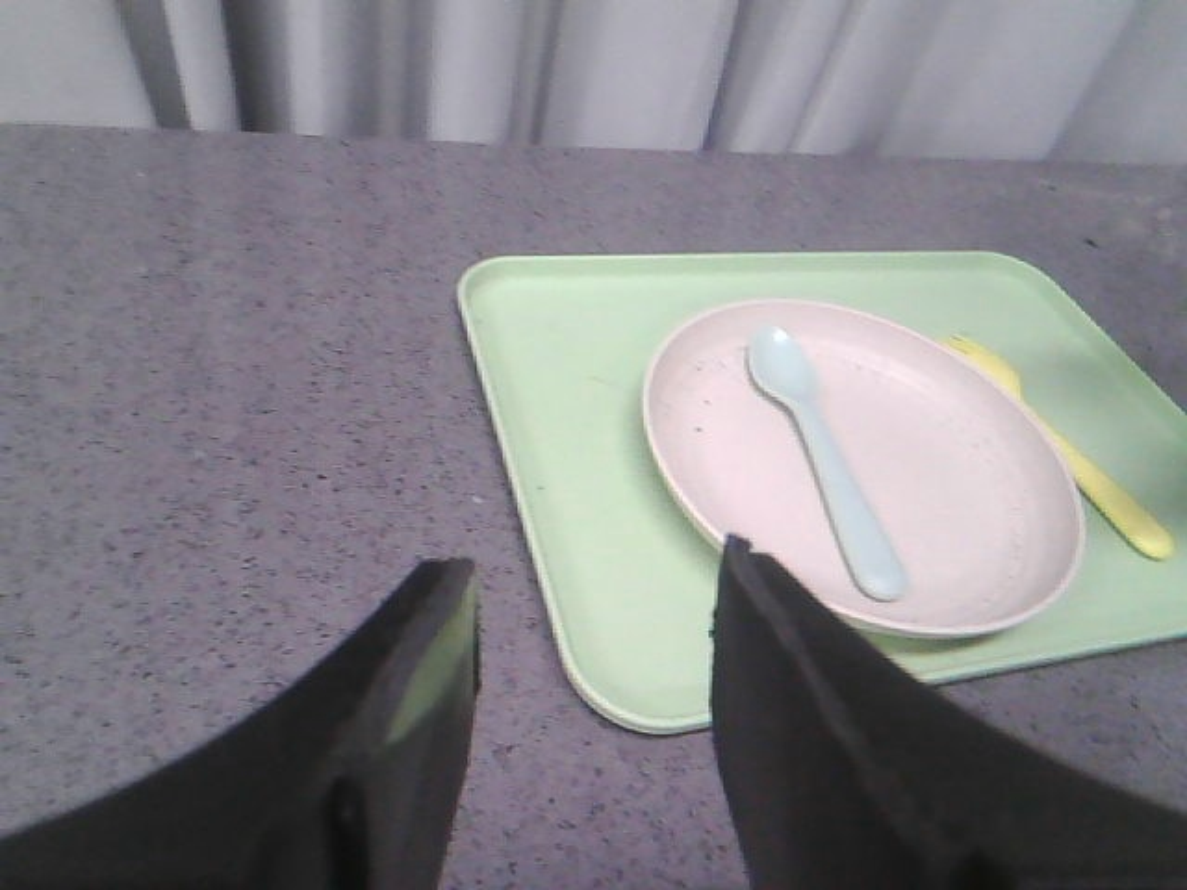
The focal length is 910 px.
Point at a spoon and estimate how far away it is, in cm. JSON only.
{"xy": [781, 371], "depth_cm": 45.5}
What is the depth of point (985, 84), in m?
0.689
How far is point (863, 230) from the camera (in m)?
0.605
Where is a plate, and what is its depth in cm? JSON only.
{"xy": [970, 490], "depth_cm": 42.7}
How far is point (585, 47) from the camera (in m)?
0.582
